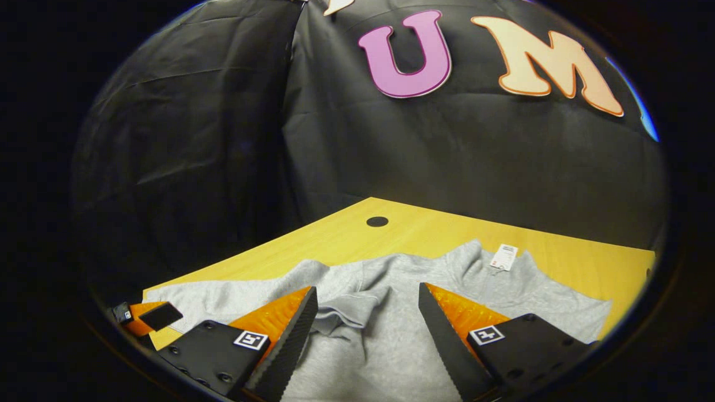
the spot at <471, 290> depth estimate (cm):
22.3
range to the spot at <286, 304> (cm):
11.0
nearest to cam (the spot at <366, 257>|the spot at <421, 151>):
spot at <366, 257>
